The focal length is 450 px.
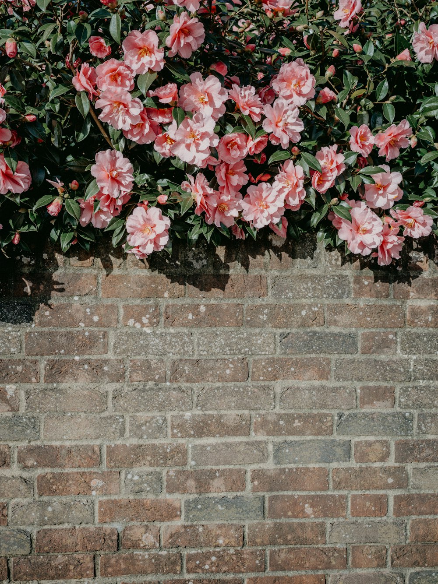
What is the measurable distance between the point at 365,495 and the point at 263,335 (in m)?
0.65

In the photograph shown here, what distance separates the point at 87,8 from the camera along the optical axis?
1333mm

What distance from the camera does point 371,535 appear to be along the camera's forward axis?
1.53 m

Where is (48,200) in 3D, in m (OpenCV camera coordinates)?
(-0.51, -0.28, 1.36)

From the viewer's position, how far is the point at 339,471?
4.97ft

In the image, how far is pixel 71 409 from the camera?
1.46 meters

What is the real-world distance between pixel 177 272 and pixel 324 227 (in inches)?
19.8

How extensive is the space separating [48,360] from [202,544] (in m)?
0.79

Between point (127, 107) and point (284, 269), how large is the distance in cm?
69

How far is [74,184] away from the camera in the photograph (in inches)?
53.5

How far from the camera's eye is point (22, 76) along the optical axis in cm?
128

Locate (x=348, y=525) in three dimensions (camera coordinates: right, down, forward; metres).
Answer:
(0.44, 0.79, 1.52)

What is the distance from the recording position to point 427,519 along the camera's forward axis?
1.55 metres

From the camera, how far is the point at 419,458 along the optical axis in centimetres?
153

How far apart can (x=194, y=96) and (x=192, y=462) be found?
3.75 ft

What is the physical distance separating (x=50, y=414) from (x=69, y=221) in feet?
2.04

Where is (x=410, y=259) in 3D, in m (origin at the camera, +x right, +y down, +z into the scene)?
(0.65, -0.11, 1.53)

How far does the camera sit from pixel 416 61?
1.42 meters
